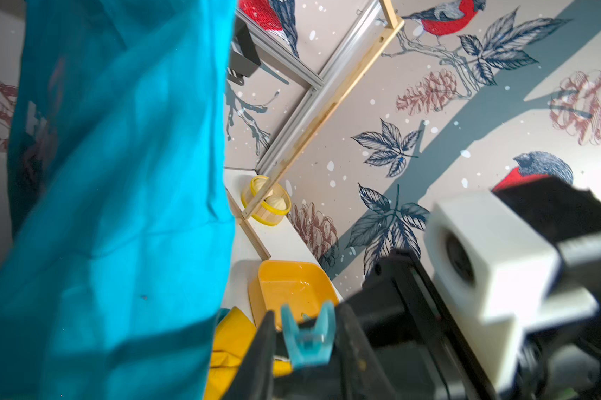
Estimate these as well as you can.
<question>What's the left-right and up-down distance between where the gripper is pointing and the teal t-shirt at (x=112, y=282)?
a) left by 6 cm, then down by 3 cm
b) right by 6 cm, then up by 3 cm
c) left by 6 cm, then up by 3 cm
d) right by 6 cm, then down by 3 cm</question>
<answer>c</answer>
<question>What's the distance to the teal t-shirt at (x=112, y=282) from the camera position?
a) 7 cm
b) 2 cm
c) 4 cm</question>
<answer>a</answer>
